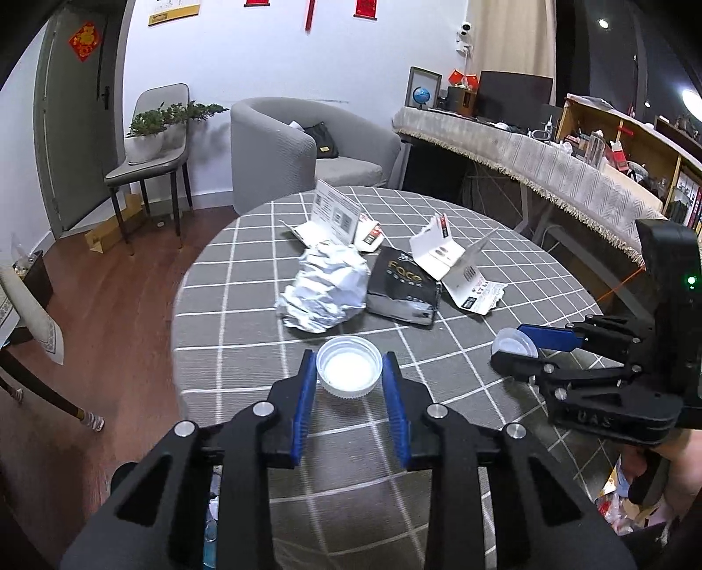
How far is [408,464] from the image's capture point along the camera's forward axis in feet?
0.20

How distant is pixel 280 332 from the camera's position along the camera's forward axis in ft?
0.57

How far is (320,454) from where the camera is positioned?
0.12m

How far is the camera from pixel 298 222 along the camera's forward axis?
29.7 centimetres

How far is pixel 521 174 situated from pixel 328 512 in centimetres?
107.7

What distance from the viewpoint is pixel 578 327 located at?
5.83 inches

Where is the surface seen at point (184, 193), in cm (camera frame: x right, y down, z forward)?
(-99.2, -59.0, 133.3)

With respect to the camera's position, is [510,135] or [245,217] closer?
[245,217]

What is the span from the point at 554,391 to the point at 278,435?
0.449 feet

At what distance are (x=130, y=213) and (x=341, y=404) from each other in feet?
5.50

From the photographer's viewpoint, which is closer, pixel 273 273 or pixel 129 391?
pixel 273 273

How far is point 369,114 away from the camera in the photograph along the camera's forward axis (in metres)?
1.41

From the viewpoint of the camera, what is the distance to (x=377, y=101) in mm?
1358

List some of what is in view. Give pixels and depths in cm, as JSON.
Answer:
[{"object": "crumpled foil ball", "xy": [326, 293], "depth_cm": 16.5}, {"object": "round grey checked table", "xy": [245, 315], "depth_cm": 18.1}, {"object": "white bottle cap", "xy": [349, 367], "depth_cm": 12.3}, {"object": "potted plant", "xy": [152, 144], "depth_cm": 86.3}, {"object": "grey armchair", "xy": [302, 153], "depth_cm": 75.4}, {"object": "fringed cloth", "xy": [549, 166], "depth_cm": 65.0}]

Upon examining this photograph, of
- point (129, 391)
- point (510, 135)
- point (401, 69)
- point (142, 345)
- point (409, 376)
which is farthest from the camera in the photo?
point (401, 69)

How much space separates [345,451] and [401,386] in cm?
5.7

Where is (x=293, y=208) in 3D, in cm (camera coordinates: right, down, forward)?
(-6.9, -10.3, 32.3)

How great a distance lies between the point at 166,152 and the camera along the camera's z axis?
0.99 m
